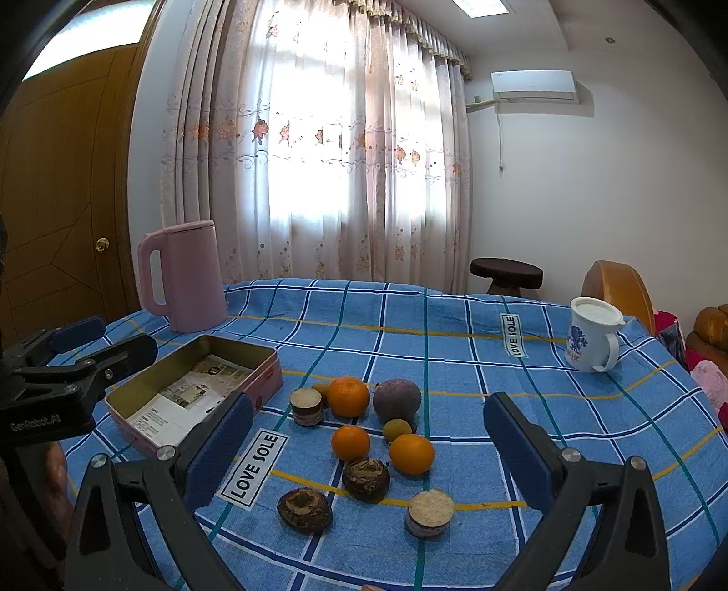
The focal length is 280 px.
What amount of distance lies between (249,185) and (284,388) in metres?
1.065

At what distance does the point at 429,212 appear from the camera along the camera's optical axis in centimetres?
205.3

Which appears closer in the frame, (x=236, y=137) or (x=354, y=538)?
(x=354, y=538)

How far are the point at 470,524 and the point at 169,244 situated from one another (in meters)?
0.605

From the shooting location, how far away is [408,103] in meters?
1.558

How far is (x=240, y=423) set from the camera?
0.094 m

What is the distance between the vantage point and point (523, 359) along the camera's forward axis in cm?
39.3

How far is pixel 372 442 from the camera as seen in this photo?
0.258m

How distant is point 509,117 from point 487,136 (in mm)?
320

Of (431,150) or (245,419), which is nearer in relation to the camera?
(245,419)

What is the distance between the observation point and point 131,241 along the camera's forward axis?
2.686 feet

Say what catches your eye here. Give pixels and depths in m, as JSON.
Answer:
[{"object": "blue checked table", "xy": [455, 318], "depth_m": 0.473}, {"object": "purple fruit", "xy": [397, 400], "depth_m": 0.266}, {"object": "largest orange", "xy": [347, 397], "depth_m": 0.283}, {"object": "open tin box", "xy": [269, 363], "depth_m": 0.318}]

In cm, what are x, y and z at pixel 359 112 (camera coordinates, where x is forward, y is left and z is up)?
(126.6, 4.3, 111.9)

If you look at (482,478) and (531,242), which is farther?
(531,242)

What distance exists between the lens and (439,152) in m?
1.923

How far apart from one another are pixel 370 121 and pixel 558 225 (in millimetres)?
1770

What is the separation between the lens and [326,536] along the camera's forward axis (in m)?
0.158

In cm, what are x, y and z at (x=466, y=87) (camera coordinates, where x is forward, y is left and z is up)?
(197.4, -99.0, 225.1)
